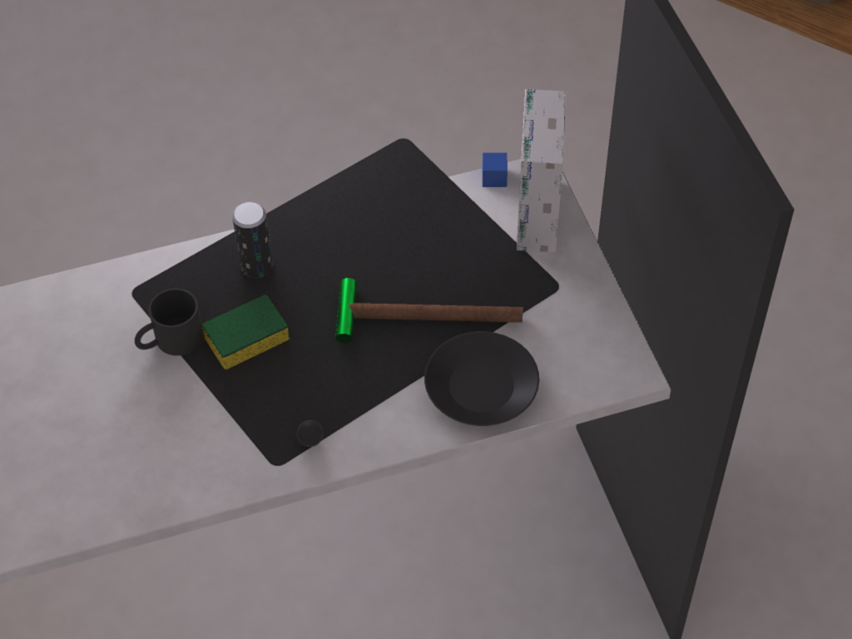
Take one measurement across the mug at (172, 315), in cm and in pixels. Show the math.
Real size ~ 10.3 cm
Opposite edges: (166, 353), (177, 288)
Size in the image = sqrt((177 - 166)**2 + (353 - 288)**2) = 66 px
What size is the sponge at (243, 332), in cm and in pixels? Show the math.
Real size ~ 11.9 cm
Opposite edges: (211, 347), (280, 315)
Size in the image = sqrt((280 - 211)**2 + (347 - 315)**2) = 76 px
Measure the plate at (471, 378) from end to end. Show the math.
Real size ~ 17.4 cm
Opposite edges: (424, 378), (538, 378)
Size in the image = 538 - 424 = 114 px
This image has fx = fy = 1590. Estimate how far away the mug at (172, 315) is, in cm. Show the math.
Distance = focal length * real size / size in the image = 1590 * 10.3 / 66 = 248.1 cm
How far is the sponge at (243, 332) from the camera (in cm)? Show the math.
Distance = focal length * real size / size in the image = 1590 * 11.9 / 76 = 249.0 cm
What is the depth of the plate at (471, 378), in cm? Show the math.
Distance = focal length * real size / size in the image = 1590 * 17.4 / 114 = 242.7 cm
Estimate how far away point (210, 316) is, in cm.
254.5
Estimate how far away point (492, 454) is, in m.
3.494
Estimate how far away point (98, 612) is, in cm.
327.7
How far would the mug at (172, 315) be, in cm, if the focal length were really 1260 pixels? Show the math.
Distance = focal length * real size / size in the image = 1260 * 10.3 / 66 = 196.6 cm
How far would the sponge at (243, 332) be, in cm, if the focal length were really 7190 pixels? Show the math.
Distance = focal length * real size / size in the image = 7190 * 11.9 / 76 = 1125.8 cm
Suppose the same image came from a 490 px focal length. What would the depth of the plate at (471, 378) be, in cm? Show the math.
Distance = focal length * real size / size in the image = 490 * 17.4 / 114 = 74.8 cm
